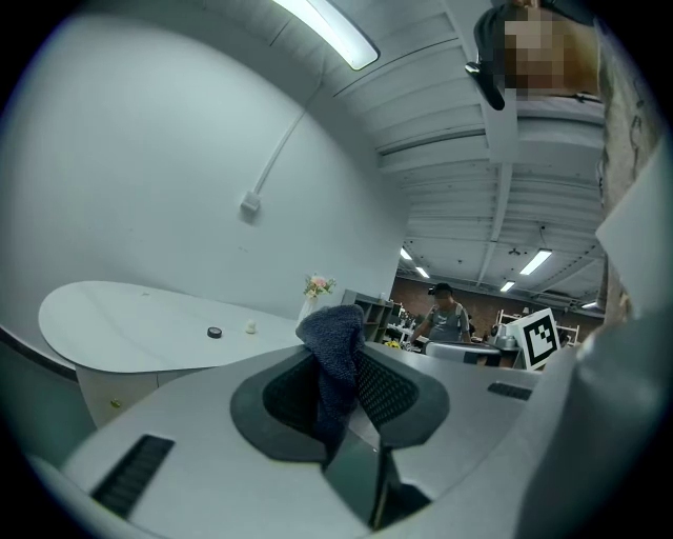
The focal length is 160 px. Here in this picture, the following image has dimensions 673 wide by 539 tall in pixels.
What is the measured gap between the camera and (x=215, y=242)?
2.340 feet

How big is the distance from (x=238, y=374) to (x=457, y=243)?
13.435 ft

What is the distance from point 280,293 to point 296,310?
0.192m

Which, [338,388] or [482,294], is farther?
[482,294]

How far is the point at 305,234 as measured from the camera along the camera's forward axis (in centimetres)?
110.0

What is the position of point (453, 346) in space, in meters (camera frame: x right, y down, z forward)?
(0.164, 0.112, 0.180)

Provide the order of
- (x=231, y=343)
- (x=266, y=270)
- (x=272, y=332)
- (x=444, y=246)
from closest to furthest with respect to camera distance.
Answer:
(x=231, y=343) → (x=272, y=332) → (x=266, y=270) → (x=444, y=246)

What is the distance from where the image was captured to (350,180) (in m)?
1.340

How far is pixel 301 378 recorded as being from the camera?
0.080m

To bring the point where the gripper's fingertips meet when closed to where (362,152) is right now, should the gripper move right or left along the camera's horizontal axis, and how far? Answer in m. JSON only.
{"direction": "right", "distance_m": 0.255}

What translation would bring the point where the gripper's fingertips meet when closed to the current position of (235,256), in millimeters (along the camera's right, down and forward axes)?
(-570, -111, 689)

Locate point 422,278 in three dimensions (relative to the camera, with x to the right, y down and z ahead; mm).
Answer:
(2770, 379, 4779)

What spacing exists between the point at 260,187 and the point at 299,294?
75.0 cm

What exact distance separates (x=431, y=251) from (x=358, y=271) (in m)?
3.244

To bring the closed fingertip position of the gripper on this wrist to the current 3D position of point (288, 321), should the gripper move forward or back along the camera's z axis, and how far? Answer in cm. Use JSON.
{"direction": "forward", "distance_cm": 80.6}

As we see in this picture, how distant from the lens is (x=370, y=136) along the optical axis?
143.9 cm

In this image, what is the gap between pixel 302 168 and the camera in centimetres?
100.0

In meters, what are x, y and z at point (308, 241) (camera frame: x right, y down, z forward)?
(-0.199, -0.181, 1.128)

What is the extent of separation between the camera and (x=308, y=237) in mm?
1122

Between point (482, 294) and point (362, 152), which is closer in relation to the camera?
point (362, 152)

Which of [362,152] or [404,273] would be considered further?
[404,273]

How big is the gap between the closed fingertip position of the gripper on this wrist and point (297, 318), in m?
1.128

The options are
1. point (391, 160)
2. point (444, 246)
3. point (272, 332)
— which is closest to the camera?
point (272, 332)

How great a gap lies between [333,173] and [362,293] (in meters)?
1.198

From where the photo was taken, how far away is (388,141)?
1.434 meters

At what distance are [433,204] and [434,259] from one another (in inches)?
99.09

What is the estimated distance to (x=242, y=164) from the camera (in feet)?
2.409
